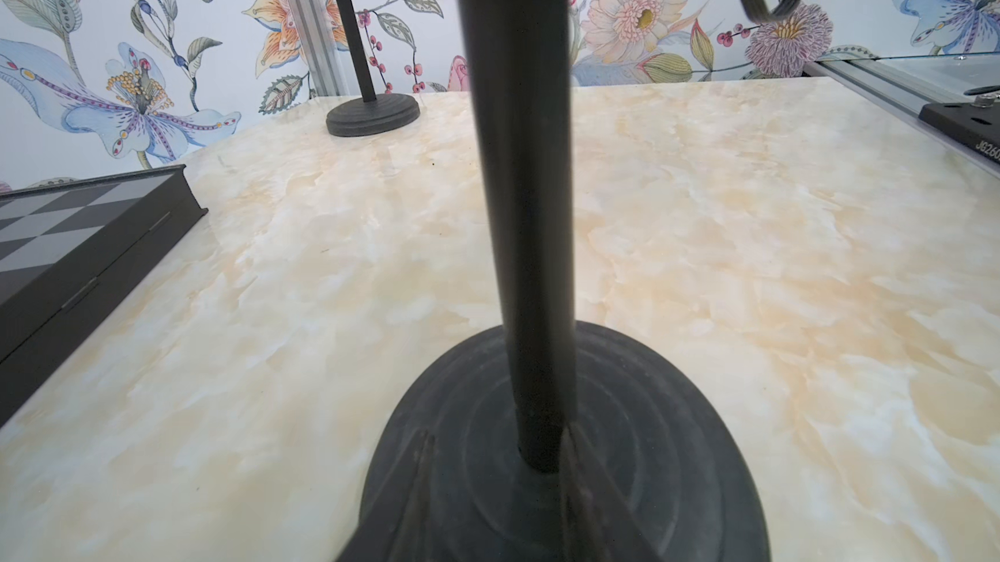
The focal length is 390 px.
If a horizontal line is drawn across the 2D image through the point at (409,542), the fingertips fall above it.
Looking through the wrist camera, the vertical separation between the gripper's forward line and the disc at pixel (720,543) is 1.7 centimetres down.
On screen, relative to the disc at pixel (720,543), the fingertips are higher.
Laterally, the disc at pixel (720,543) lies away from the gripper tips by 5.3 centimetres to the right.
